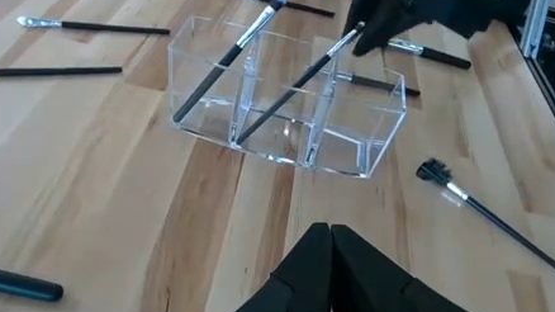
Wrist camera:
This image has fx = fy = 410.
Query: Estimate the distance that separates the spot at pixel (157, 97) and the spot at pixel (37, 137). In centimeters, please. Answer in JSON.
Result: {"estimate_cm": 10.4}
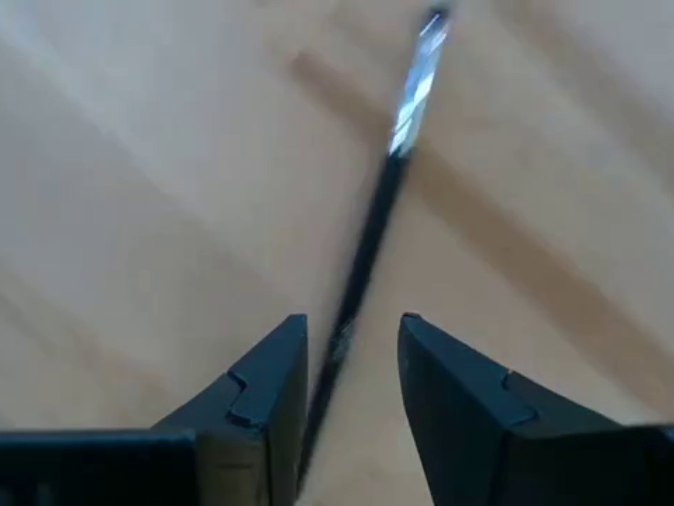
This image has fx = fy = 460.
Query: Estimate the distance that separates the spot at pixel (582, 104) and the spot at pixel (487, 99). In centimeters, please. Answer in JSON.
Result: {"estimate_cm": 2.2}
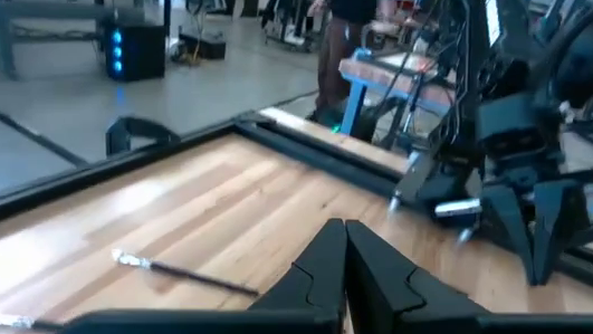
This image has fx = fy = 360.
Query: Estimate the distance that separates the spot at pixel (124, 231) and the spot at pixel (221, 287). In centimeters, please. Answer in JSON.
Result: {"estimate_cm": 12.5}
